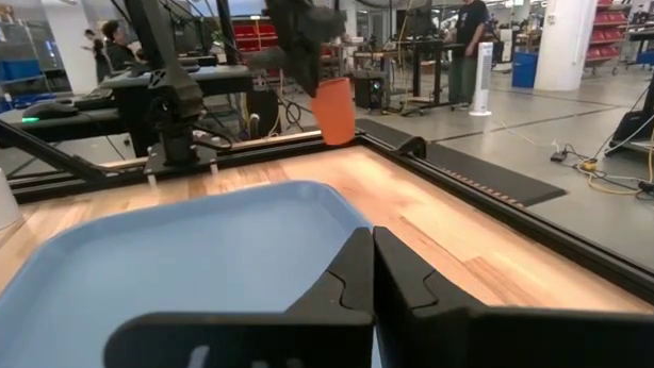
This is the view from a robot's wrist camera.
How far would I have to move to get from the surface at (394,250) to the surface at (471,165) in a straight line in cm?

312.9 centimetres

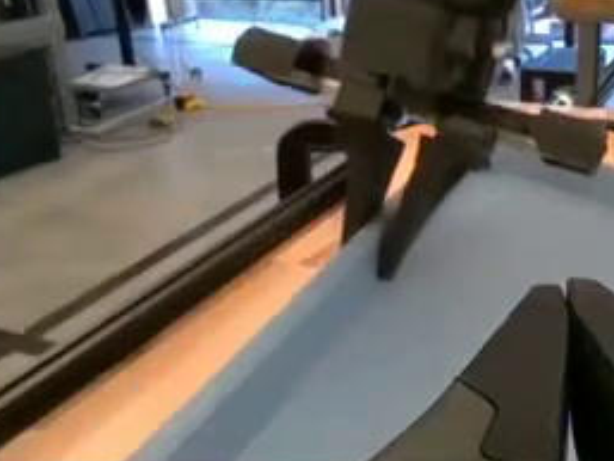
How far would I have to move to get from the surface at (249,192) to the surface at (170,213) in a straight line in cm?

29.1 centimetres

